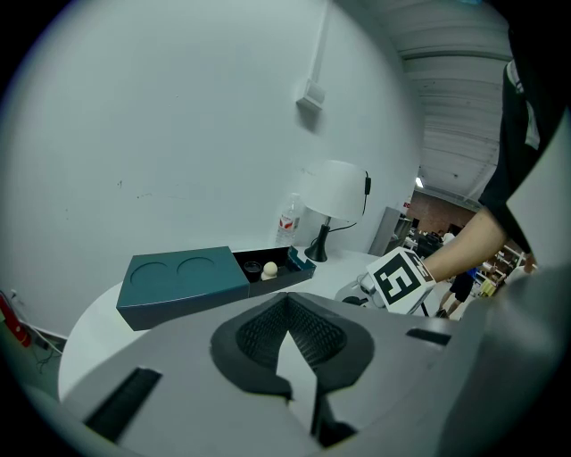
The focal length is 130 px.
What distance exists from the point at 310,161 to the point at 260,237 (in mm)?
340

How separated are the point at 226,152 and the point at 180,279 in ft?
1.080

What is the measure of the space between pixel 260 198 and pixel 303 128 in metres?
0.288

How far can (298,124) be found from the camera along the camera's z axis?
38.5cm

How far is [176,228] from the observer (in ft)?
1.079

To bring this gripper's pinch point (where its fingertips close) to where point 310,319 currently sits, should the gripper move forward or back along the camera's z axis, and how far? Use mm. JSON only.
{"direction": "back", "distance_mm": 33}

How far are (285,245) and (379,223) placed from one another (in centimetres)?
97.4

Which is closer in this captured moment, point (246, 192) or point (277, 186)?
point (246, 192)

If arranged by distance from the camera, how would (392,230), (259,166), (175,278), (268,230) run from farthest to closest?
(392,230)
(268,230)
(259,166)
(175,278)

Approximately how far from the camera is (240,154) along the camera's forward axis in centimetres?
34.5

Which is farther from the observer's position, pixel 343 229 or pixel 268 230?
pixel 343 229

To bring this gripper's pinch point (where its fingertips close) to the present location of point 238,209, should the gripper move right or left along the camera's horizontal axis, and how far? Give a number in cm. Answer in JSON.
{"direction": "left", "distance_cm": 15.3}

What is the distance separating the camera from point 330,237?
2.281ft

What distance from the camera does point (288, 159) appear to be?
42.2 cm

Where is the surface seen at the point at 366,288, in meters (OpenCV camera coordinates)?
(0.123, 0.091, 0.177)

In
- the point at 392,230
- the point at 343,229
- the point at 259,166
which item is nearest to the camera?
the point at 259,166

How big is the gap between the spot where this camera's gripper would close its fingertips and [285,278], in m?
0.230

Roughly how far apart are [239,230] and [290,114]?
1.375ft

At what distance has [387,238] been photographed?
98.1 centimetres

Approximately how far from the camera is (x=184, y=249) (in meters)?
0.361

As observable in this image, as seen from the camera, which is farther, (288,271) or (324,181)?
(288,271)

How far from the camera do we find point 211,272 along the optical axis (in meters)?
0.245

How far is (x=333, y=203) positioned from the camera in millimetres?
381

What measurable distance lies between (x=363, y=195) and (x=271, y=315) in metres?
0.450

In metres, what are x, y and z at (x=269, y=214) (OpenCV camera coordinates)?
(-0.053, -0.050, 0.471)

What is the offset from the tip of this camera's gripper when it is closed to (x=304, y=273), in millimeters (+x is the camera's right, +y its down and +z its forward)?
(48, 74, 257)

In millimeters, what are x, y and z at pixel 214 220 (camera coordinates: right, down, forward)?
(-214, -24, 382)
